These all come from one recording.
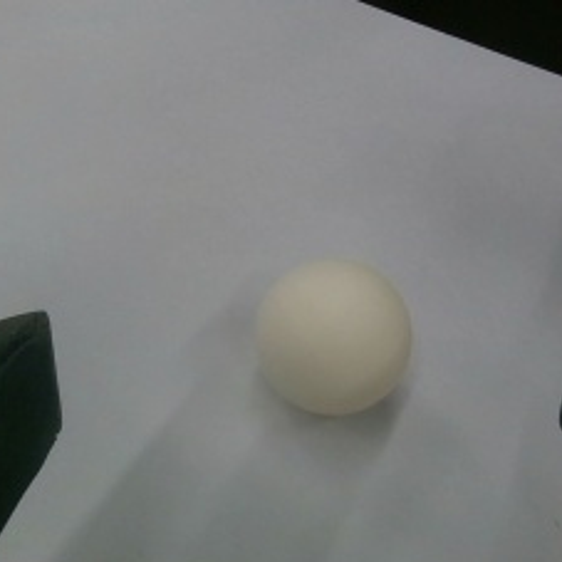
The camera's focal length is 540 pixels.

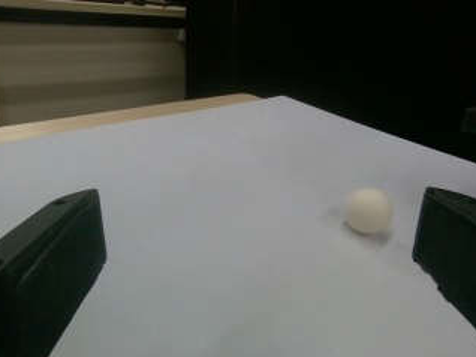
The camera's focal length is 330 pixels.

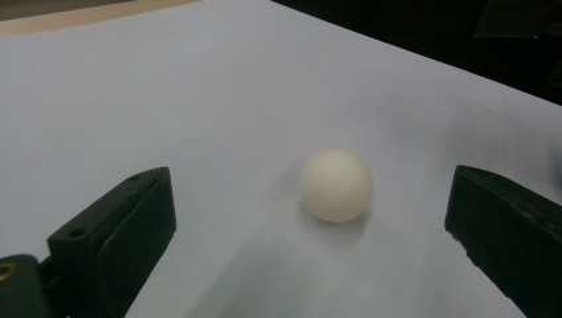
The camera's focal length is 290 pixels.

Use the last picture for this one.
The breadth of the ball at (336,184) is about 3.9 cm.
